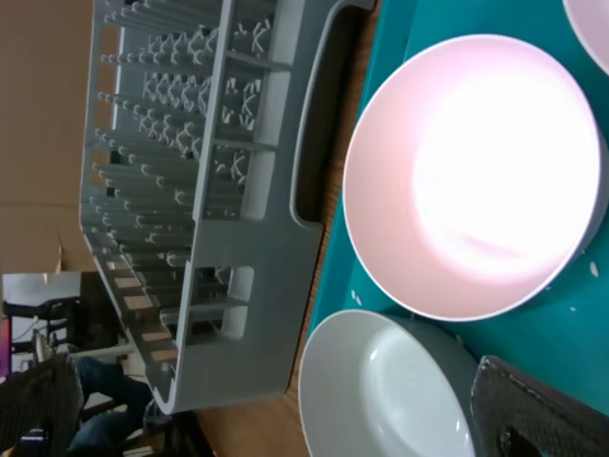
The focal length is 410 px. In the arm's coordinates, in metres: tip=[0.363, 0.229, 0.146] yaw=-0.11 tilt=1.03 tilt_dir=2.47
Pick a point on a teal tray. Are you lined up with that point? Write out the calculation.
Teal tray: at (591, 337)
Going straight down, the gripper lands at: (551, 314)
Offset right in the picture ~ 0.015 m
Offset up in the picture ~ -0.007 m
Picture right, in the arm's axes = (cos(yaw), sin(yaw)) = (cos(-0.11), sin(-0.11)) = (0.994, -0.110)
Picture up, in the arm's axes = (-sin(yaw), cos(yaw)) = (0.110, 0.994)
Move = offset right * picture right + offset up * picture up = 0.015 * (0.994, -0.110) + (-0.007) * (0.110, 0.994) = (0.014, -0.009) m
Goal = tip + move = (0.363, 0.229) + (0.014, -0.009) = (0.377, 0.220) m
Length of the move = sqrt(0.014**2 + (-0.009)**2) = 0.017 m
Lined up (within 0.02 m)? 0.017 < 0.02, so yes
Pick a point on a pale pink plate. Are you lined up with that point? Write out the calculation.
Pale pink plate: at (476, 188)
Going straight down, the gripper lands at: (551, 314)
Offset right in the picture ~ -0.028 m
Offset up in the picture ~ 0.058 m
Picture right, in the arm's axes = (cos(yaw), sin(yaw)) = (cos(-0.11), sin(-0.11)) = (0.994, -0.110)
Picture up, in the arm's axes = (-sin(yaw), cos(yaw)) = (0.110, 0.994)
Move = offset right * picture right + offset up * picture up = -0.028 * (0.994, -0.110) + 0.058 * (0.110, 0.994) = (-0.021, 0.061) m
Goal = tip + move = (0.363, 0.229) + (-0.021, 0.061) = (0.342, 0.290) m
Length of the move = sqrt((-0.021)**2 + 0.061**2) = 0.065 m
Lined up (within 0.02 m)? 0.065 >= 0.02, so no
